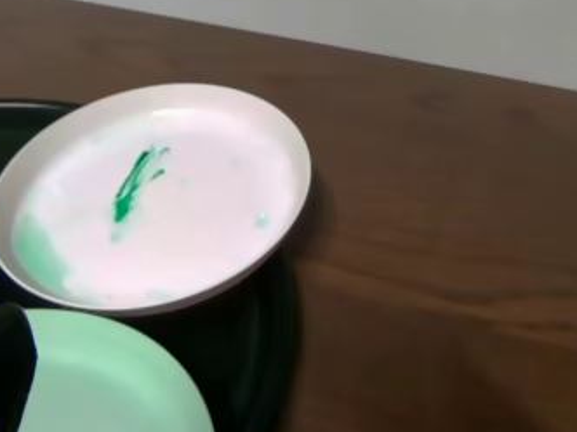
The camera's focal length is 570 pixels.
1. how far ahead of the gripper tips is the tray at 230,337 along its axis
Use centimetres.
14.1 cm.
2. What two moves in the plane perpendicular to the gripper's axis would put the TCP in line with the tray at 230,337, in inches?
Left: 1.4 in, down: 5.1 in.
